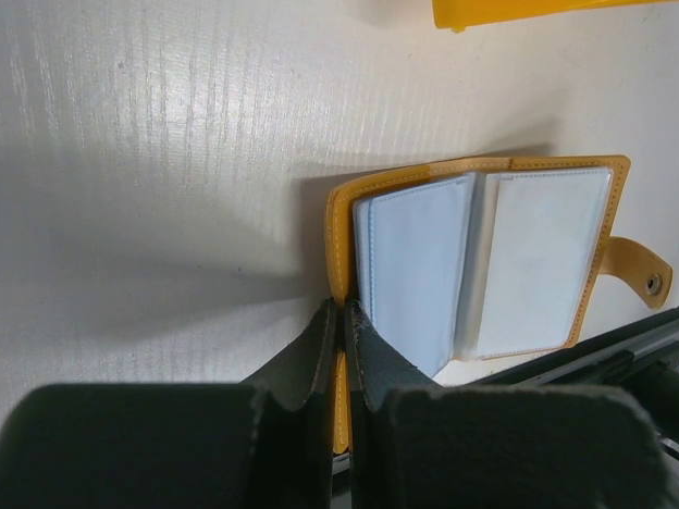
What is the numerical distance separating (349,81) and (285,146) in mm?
30

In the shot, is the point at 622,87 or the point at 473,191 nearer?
the point at 473,191

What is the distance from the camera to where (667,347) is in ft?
1.404

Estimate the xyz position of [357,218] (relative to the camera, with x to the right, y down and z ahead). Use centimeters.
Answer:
(0.5, -1.2, 13.9)

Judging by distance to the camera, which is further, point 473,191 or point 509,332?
point 509,332

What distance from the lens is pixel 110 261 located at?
0.113 metres

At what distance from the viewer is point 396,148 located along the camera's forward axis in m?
0.154

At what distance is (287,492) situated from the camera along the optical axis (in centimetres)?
4.9

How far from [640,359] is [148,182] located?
44.9cm

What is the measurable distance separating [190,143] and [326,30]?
2.03 inches

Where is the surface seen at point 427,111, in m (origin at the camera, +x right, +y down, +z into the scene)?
(0.032, -0.053, 0.157)

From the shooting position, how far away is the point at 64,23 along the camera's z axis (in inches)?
3.58

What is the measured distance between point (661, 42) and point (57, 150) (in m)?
0.296

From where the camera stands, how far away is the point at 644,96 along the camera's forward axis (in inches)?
9.71

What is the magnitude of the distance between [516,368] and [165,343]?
8.92 inches

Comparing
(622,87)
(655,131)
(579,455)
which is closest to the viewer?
(579,455)

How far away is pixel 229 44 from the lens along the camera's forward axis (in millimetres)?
111

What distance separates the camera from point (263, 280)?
143 millimetres

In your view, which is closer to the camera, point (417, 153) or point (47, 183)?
point (47, 183)

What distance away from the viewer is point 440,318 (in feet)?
0.610

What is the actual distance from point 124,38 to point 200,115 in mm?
24

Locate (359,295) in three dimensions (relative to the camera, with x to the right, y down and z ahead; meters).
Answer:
(0.006, 0.014, 0.152)

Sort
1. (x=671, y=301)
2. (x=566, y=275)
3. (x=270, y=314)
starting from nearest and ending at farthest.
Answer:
1. (x=270, y=314)
2. (x=566, y=275)
3. (x=671, y=301)
